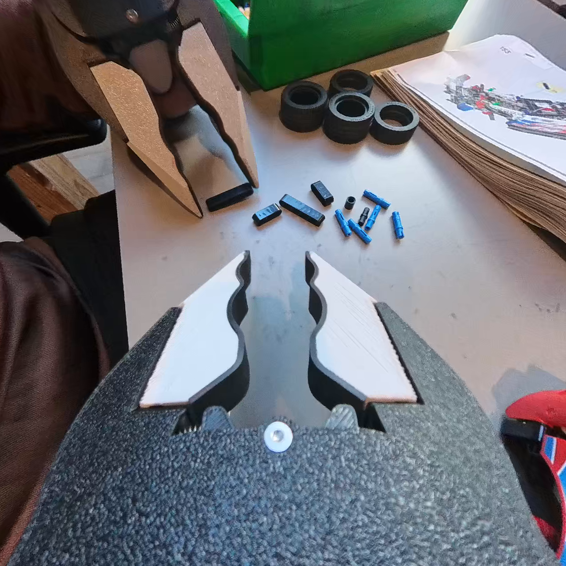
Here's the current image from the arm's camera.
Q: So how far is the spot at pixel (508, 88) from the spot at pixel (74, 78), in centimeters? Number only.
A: 38
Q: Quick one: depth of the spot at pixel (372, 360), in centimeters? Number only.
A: 7
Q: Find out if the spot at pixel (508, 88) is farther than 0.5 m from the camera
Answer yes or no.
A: no
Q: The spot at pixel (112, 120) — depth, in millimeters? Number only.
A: 153
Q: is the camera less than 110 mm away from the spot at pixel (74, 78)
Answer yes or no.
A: no
